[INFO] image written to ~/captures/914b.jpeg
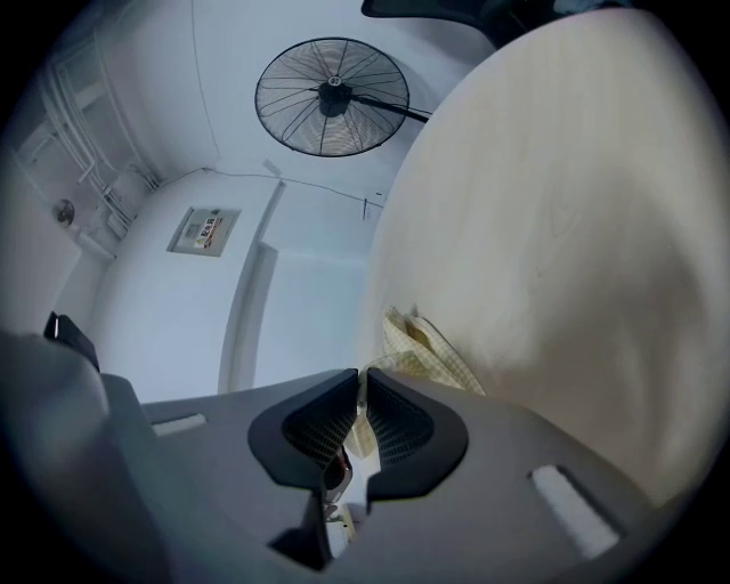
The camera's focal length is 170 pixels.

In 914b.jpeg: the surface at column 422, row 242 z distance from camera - 10.7 inches
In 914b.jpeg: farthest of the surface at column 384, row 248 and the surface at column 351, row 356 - the surface at column 351, row 356
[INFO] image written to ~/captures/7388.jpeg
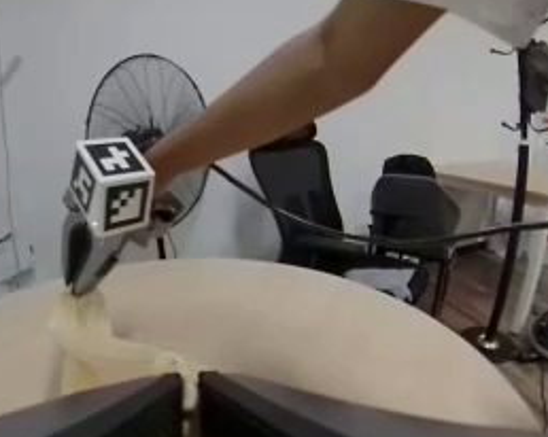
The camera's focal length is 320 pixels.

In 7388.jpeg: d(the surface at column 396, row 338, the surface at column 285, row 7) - 72.0 inches
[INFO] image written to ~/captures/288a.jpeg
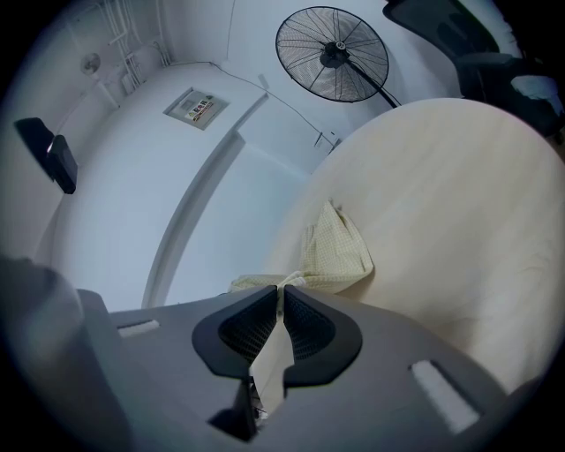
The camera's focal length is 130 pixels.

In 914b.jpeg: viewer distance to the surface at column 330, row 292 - 47.4 inches
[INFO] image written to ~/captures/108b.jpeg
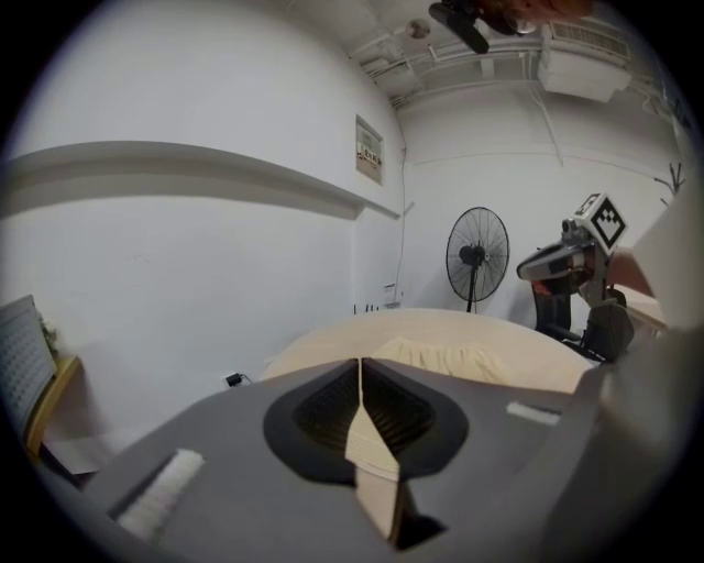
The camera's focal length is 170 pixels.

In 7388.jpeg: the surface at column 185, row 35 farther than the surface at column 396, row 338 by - 40.7 inches
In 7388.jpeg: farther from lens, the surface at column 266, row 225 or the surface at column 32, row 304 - the surface at column 266, row 225
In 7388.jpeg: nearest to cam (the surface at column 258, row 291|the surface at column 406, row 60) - the surface at column 258, row 291
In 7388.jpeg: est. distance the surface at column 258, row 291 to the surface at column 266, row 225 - 51.9 inches
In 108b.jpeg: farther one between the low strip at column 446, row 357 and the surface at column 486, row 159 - the surface at column 486, row 159
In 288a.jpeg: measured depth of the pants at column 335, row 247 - 10.0 inches
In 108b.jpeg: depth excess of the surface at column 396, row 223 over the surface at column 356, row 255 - 14.1 inches
